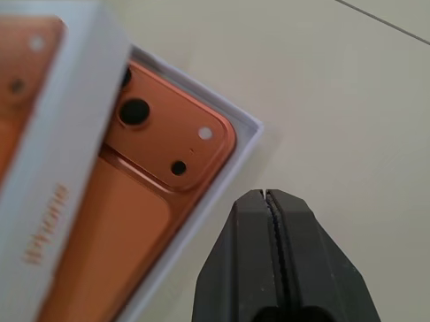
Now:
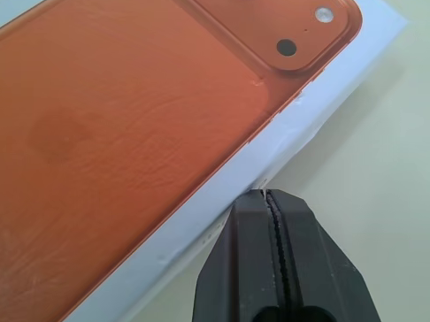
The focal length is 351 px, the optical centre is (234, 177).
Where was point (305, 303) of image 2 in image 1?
on the gripper
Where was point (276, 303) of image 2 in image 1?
on the gripper
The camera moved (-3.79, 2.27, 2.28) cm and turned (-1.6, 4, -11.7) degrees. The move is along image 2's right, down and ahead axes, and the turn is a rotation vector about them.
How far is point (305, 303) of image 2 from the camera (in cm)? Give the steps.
In image 1: it moves with the camera, so can't triangulate
Depth ≈ 5.7 cm
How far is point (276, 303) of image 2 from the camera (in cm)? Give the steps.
In image 1: it moves with the camera, so can't triangulate
Depth ≈ 5.7 cm
